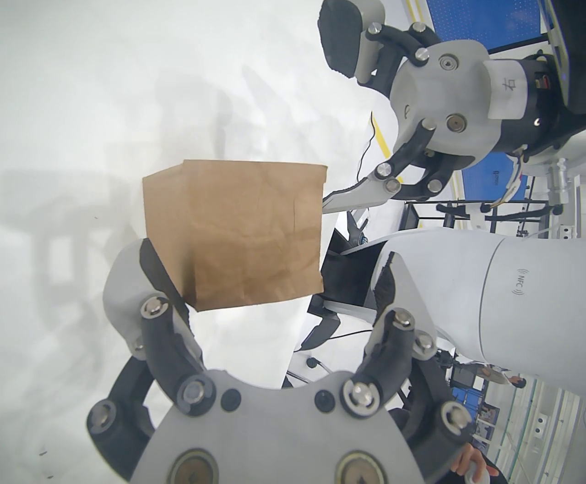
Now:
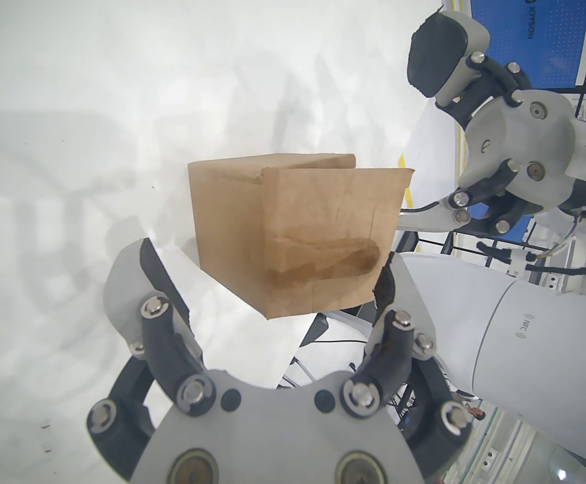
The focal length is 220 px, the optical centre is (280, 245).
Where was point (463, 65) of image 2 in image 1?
[364, 39]
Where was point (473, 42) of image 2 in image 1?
[367, 15]
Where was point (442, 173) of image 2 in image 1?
hidden
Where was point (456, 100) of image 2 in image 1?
[374, 73]
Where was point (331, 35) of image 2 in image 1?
[255, 44]
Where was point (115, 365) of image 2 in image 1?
[101, 386]
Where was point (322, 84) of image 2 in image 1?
[256, 91]
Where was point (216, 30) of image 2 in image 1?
[134, 68]
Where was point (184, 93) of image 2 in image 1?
[114, 130]
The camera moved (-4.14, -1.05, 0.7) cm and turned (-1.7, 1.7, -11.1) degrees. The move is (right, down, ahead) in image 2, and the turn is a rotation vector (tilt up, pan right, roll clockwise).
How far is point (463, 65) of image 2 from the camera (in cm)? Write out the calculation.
Same point in image 1: (364, 39)
Lens distortion: too large to triangulate
Estimated depth ≈ 13.4 cm
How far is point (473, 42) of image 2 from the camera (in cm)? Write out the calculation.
Same point in image 1: (367, 15)
Lens distortion: too large to triangulate
Estimated depth ≈ 12.1 cm
